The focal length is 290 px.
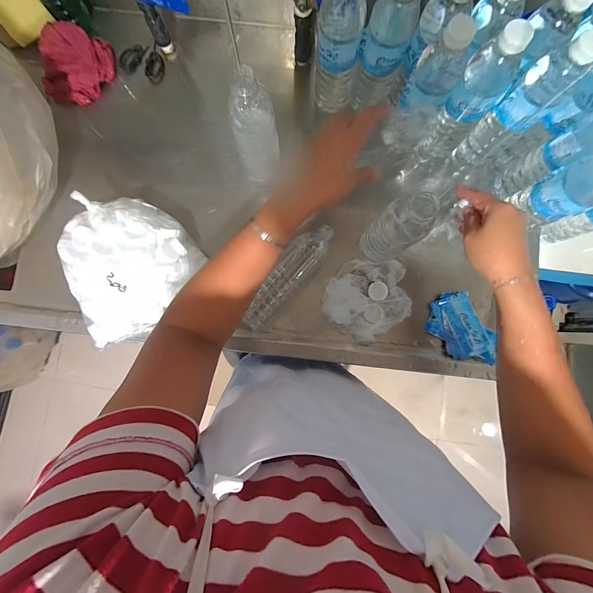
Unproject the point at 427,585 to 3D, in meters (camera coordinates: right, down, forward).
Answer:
(0.074, 0.164, 0.162)

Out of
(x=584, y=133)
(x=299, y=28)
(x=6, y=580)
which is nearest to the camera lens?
(x=6, y=580)

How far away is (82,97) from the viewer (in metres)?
0.517

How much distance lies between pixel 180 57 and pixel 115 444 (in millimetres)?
688

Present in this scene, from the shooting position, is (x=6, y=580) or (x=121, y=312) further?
(x=121, y=312)

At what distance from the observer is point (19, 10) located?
0.485m

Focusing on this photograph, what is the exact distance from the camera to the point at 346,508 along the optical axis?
7.29 inches

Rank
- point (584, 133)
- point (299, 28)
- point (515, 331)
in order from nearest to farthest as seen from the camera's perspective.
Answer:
1. point (515, 331)
2. point (584, 133)
3. point (299, 28)

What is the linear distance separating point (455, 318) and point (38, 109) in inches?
29.35

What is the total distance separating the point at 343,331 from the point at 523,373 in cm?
24.2

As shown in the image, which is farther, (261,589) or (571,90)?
(571,90)

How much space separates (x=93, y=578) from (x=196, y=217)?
48.6 centimetres

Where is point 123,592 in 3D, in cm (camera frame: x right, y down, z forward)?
(-7.7, 13.2, 12.7)

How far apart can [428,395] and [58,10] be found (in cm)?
164.1

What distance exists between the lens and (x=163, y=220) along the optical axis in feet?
1.497

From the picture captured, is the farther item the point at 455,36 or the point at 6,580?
the point at 455,36

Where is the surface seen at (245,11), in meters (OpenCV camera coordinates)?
(-0.093, -0.521, 0.524)

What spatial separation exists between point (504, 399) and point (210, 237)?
497 millimetres

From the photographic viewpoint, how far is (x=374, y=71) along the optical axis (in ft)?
1.332

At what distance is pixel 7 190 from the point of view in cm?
40.2

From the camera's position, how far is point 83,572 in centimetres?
13.0

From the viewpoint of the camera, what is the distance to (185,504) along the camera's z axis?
0.541ft

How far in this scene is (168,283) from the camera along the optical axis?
442 mm
